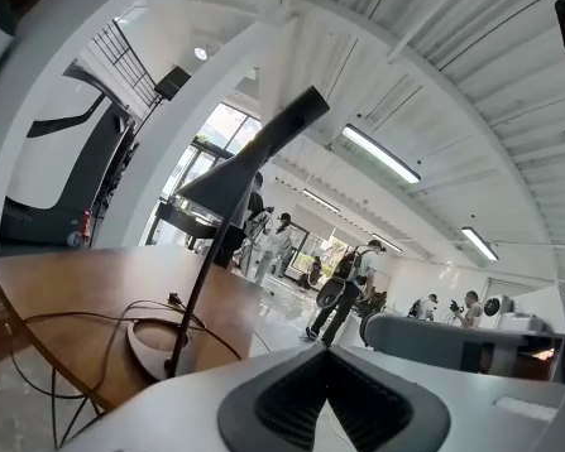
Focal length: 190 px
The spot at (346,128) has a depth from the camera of 2.0m.
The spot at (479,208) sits 2.0m from the camera.
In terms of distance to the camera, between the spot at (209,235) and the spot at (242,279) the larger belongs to the spot at (209,235).
